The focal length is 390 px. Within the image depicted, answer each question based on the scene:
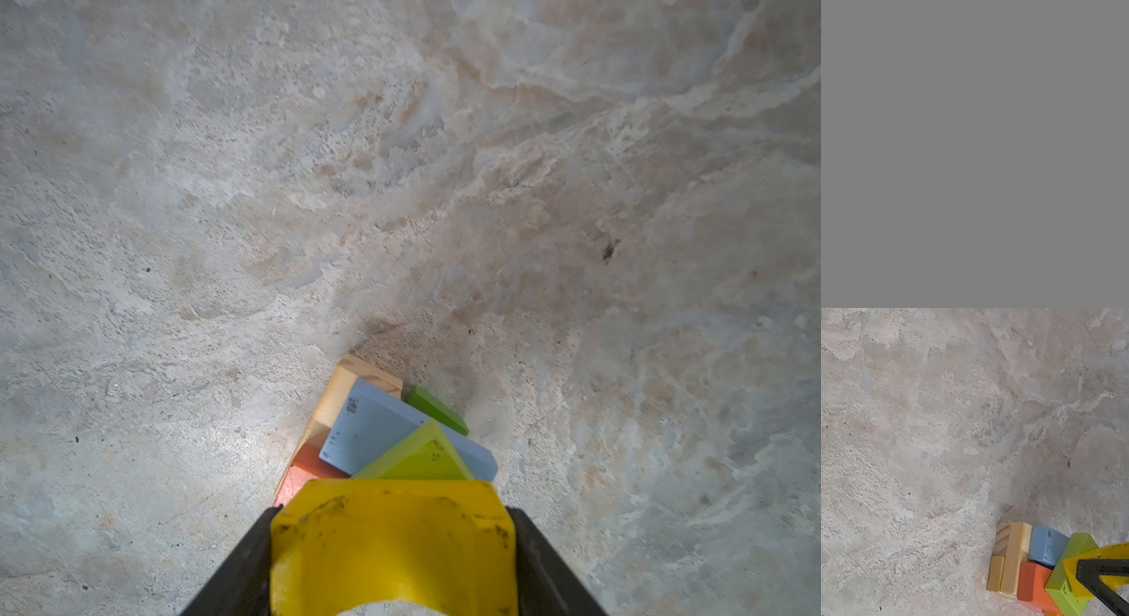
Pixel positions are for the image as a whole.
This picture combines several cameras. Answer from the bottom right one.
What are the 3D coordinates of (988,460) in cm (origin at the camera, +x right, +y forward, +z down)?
(0.8, 41.5, -0.1)

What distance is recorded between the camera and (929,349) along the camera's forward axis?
1.256 feet

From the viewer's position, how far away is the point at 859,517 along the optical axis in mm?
302

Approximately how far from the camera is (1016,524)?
0.396m

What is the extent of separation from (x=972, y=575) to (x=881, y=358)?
19.8cm

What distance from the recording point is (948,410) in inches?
15.24

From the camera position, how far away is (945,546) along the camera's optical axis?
1.182 feet

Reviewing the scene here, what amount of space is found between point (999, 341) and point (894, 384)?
0.150 metres

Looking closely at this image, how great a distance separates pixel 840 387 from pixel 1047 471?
9.84 inches

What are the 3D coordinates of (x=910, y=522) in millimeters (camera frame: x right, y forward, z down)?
(-55, 338, 48)

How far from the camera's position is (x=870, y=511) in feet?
1.017

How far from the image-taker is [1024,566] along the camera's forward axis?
1.224 ft

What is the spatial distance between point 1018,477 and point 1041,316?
18.7 centimetres

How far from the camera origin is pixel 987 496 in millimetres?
406

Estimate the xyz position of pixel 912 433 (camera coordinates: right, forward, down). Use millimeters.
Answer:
(-55, 354, -23)

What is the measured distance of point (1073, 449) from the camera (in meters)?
0.511
